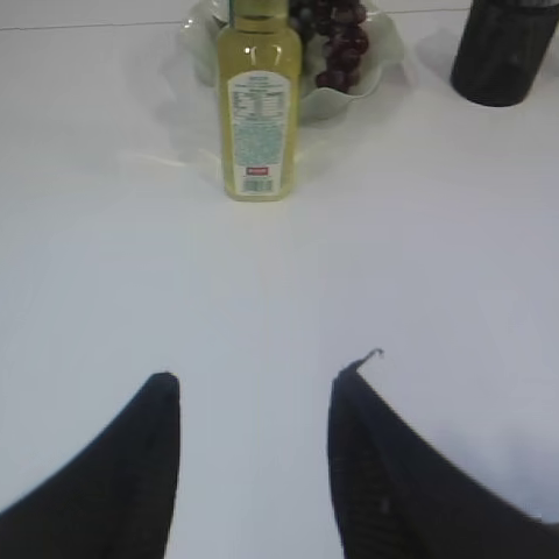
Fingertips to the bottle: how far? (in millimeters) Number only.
330

